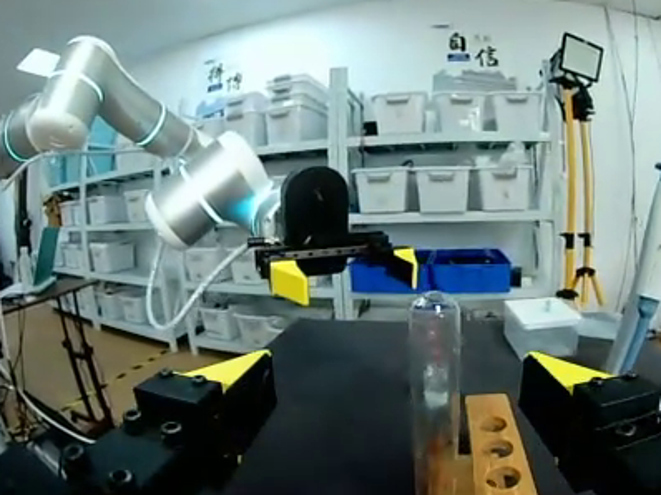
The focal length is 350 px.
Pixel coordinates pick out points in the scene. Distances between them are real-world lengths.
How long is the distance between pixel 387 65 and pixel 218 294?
6.971ft

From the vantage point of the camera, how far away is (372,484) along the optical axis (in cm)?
26.6

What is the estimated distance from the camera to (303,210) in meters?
0.35

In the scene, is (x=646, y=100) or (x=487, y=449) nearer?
(x=487, y=449)

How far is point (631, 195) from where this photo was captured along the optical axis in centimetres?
177.6

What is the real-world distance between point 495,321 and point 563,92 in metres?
1.39

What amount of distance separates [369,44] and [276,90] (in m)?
0.86

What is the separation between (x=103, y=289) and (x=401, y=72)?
3214 mm

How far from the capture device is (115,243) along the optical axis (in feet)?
9.06

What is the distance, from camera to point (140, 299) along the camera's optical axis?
2592 millimetres

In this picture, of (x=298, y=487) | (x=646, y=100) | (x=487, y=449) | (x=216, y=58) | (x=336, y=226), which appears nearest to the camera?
(x=487, y=449)

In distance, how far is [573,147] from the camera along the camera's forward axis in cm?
134.4

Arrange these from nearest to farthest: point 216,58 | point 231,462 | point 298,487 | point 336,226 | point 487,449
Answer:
point 231,462, point 487,449, point 298,487, point 336,226, point 216,58

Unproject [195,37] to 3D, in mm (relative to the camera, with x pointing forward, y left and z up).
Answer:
(2701, 1378, 1911)

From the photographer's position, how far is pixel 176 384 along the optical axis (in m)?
0.07

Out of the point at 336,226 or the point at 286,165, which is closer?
the point at 336,226

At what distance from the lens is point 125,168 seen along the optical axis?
97.84 inches

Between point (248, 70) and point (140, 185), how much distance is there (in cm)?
146.4

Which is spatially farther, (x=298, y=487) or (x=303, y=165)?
(x=303, y=165)

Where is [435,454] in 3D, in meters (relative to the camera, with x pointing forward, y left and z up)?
(0.133, -0.043, -0.094)

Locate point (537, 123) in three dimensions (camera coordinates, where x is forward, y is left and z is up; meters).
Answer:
(1.514, -1.057, 0.654)

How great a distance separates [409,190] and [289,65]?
4.935 ft

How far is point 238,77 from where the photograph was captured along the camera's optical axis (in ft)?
8.57
